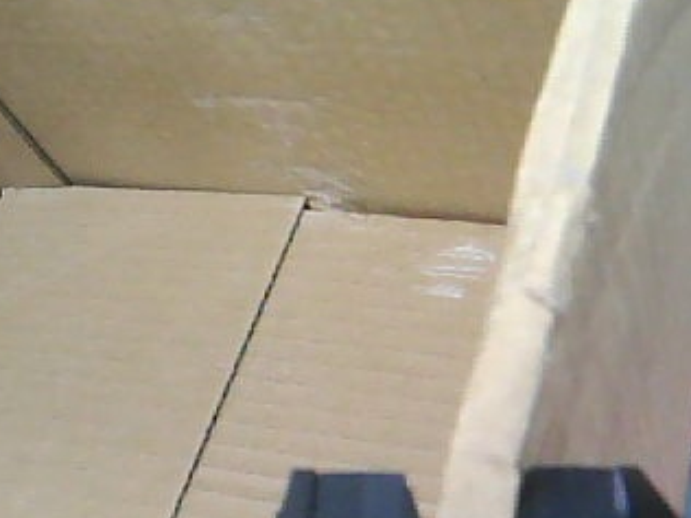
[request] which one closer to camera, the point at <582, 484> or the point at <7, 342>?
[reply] The point at <582, 484>
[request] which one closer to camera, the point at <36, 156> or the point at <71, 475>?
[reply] The point at <71, 475>
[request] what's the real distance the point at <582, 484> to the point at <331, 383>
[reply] 25.2 cm
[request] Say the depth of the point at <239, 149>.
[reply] 37.7 cm
